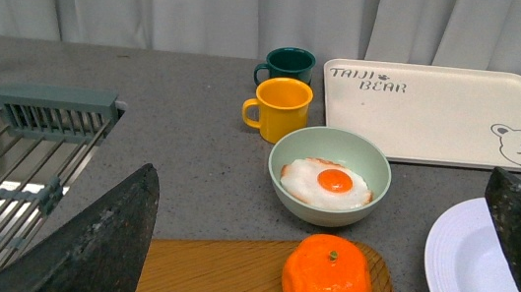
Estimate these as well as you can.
I want to know how far the orange at (x=326, y=277) is from the camera.
a: 0.30 m
b: 0.18 m
Answer: a: 0.30 m
The orange at (x=326, y=277): how far above or below the gripper axis, as the wrist camera sees it?
a: up: 0.20 m
b: down: 0.20 m
Answer: b: down: 0.20 m
How much left-right adjustment before the fingers are lined up with the orange at (x=326, y=277)?
a: left: 0.02 m
b: right: 0.02 m
Answer: b: right: 0.02 m
